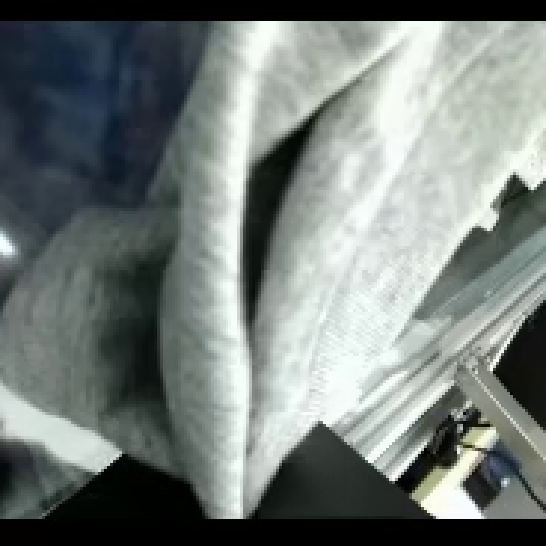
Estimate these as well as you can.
> How far is point (502, 342) from where the picture was taken in cm? Reply in plain English.
Maybe 65.3 centimetres.
> Seen from the camera, which is farther off, point (476, 304) or point (440, 416)? Reply in plain English.
It would be point (440, 416).
> Need depth of point (479, 304) from the camera. [cm] Reply in plain English.
Roughly 53.7 centimetres.
> From where this photo was taken, how far away is point (541, 416) in cm? Reply in plain English.
Around 68.6 centimetres.
